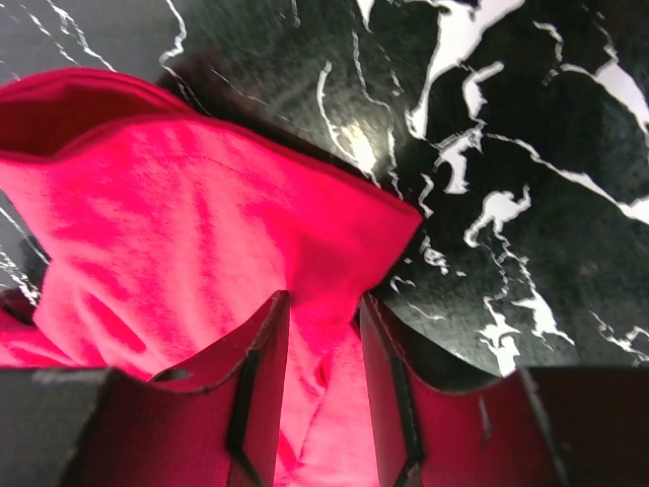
* **the crimson cloth at x=184, y=213 depth value (millimeters):** 147
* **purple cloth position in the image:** not found
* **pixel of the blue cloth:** not found
* **measured distance the spot at pixel x=254, y=358 to the spot at pixel x=386, y=283 (millimeters):** 71
